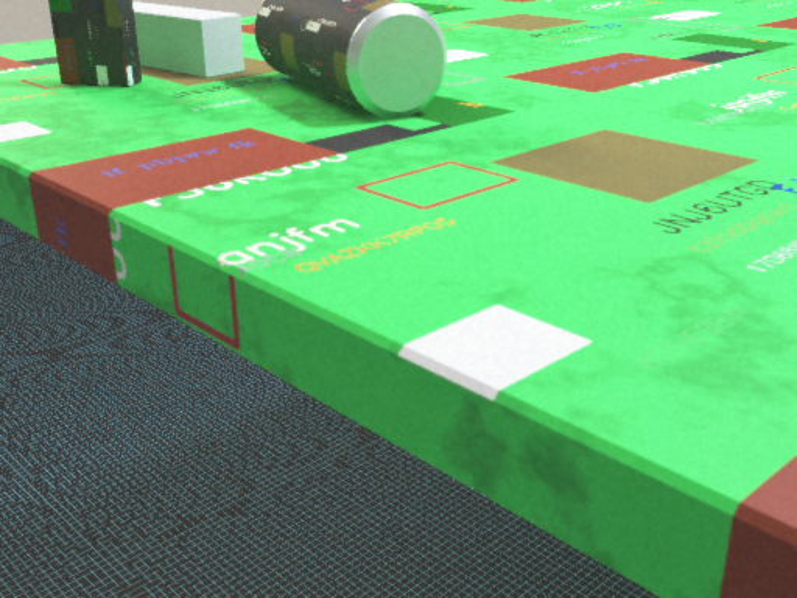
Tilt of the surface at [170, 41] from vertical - 0 degrees
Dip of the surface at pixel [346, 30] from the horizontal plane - 56 degrees
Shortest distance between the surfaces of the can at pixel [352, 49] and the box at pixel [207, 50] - 2.6 centimeters
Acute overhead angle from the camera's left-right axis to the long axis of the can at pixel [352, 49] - 63 degrees
